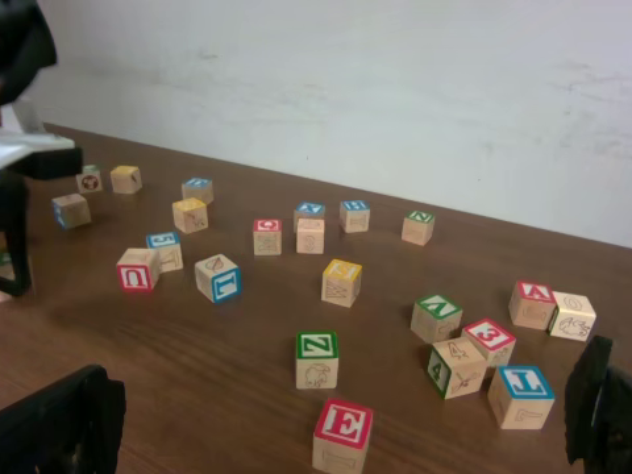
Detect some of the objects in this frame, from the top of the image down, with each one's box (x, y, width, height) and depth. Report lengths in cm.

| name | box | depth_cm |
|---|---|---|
| wooden alphabet block | [111, 166, 31, 28] | 60.6 |
| wooden alphabet block | [182, 178, 31, 27] | 57.7 |
| wooden alphabet block | [53, 194, 38, 36] | 51.2 |
| wooden alphabet block | [172, 198, 37, 36] | 51.7 |
| wooden alphabet block | [340, 200, 30, 33] | 53.3 |
| wooden alphabet block | [294, 201, 31, 32] | 52.2 |
| wooden alphabet block | [402, 211, 32, 35] | 51.8 |
| wooden alphabet block | [296, 219, 29, 35] | 48.7 |
| wooden alphabet block | [253, 220, 29, 35] | 47.5 |
| wooden alphabet block | [146, 232, 37, 41] | 43.8 |
| wooden alphabet block | [117, 249, 44, 43] | 40.5 |
| wooden alphabet block | [195, 254, 47, 49] | 39.5 |
| wooden alphabet block | [321, 259, 41, 49] | 40.1 |
| wooden alphabet block | [510, 282, 46, 48] | 38.6 |
| wooden alphabet block | [548, 291, 48, 50] | 37.0 |
| wooden alphabet block | [411, 295, 51, 49] | 35.4 |
| wooden alphabet block | [462, 319, 54, 48] | 32.8 |
| wooden alphabet block | [296, 332, 42, 56] | 31.1 |
| wooden alphabet block | [488, 366, 66, 63] | 28.3 |
| wooden alphabet block | [312, 399, 62, 75] | 25.4 |

